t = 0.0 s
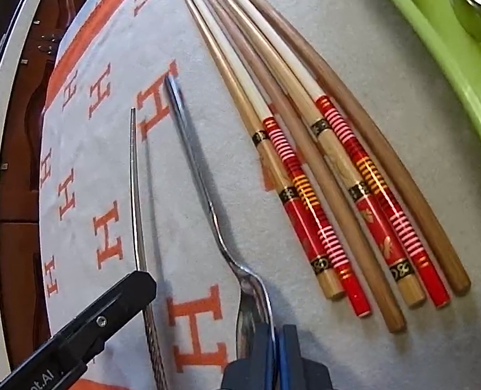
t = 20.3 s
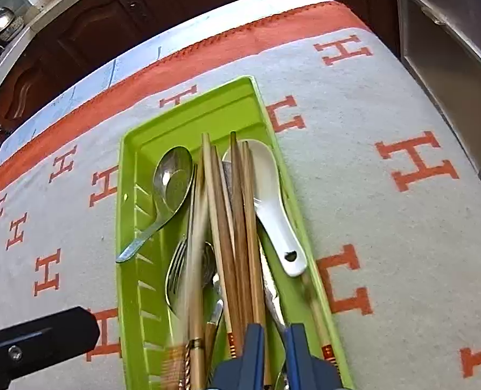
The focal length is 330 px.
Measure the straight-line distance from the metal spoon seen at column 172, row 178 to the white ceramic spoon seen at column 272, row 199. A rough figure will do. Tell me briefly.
Estimated: 9 centimeters.

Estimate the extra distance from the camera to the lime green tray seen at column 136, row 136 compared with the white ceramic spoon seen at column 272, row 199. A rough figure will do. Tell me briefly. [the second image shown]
Around 5 centimeters, I think.

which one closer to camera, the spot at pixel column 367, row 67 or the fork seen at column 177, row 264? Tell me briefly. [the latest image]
The fork seen at column 177, row 264 is nearer.

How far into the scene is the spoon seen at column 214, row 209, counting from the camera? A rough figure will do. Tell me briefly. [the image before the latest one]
I'd say 16 centimeters.

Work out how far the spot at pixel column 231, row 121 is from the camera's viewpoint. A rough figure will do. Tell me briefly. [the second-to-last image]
Its depth is about 16 centimeters.

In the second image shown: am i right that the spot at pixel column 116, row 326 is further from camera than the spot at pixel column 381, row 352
yes

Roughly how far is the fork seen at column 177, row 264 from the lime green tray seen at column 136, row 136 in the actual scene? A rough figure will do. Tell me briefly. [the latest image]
Around 12 centimeters, point to point.

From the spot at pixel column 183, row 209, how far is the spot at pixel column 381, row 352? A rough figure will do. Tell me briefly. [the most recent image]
I get 17 centimeters.

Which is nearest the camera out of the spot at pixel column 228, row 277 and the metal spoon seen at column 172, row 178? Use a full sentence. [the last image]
The spot at pixel column 228, row 277 is nearer the lens.

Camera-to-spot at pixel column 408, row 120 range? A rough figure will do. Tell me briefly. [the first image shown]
That's 11 centimeters.

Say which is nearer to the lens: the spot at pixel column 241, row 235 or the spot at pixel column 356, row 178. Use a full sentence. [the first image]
The nearer one is the spot at pixel column 356, row 178.

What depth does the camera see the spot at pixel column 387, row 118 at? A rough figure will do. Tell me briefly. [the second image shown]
23 centimeters.

